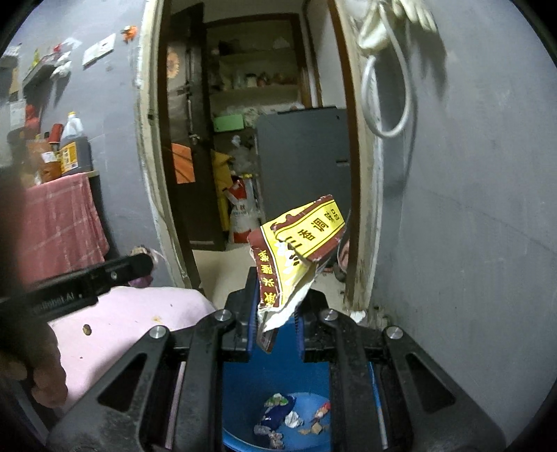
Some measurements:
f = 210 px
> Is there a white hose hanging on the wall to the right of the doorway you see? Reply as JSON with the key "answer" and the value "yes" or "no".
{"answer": "yes"}
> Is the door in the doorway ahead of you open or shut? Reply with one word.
Open
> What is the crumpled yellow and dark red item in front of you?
It is a crumpled wrapper or packet.
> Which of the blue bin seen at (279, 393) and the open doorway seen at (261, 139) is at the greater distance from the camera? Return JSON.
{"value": "open doorway"}
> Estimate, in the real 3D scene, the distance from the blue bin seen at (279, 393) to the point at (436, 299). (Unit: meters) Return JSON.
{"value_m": 0.513}
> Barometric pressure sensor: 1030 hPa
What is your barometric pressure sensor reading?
1030 hPa
